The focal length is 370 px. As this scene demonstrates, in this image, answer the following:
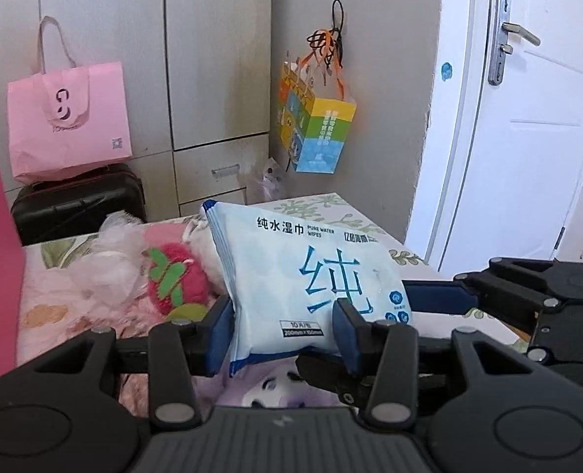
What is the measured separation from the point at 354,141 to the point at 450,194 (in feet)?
0.851

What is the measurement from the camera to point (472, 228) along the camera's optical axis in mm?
870

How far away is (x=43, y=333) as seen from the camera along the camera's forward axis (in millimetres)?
258

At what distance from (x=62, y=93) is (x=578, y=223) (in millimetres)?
1830

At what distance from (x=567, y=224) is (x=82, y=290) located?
1609mm

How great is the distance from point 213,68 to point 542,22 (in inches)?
36.81

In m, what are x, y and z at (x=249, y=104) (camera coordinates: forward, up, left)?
(1.134, 0.426, 0.134)

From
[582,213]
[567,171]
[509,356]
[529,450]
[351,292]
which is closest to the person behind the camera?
[529,450]

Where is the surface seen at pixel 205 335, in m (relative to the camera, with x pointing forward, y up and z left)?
(0.112, -0.031, 0.027)

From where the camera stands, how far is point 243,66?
41.37 inches

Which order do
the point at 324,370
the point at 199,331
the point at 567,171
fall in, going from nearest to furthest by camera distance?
the point at 199,331, the point at 324,370, the point at 567,171

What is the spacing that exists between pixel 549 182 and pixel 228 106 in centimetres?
106.9

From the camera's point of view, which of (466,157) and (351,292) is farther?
(466,157)

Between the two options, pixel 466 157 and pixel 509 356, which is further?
pixel 466 157

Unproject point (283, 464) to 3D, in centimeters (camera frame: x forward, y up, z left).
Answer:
(5.0, -3.6, 0.1)

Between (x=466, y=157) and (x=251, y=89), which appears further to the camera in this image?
(x=251, y=89)

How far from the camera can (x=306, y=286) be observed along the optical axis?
168 millimetres

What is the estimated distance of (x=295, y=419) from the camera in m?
0.060

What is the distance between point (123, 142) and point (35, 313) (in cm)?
63.1

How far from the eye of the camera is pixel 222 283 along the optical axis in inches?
11.49

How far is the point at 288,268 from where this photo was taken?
0.168 metres

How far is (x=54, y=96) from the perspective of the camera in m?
0.710

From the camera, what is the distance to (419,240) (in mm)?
806
